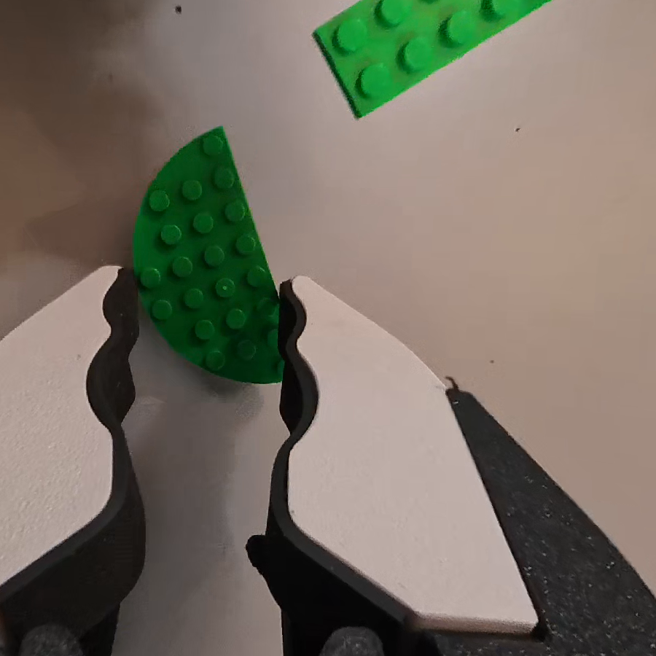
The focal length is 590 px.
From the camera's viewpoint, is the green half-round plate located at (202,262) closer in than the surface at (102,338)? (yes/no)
no
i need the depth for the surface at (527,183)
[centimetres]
About 19.1 cm from the camera.
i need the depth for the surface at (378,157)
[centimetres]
It's 17.5 cm away.
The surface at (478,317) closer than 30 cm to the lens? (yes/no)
yes
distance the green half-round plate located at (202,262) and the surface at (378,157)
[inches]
The distance is about 2.6 in.
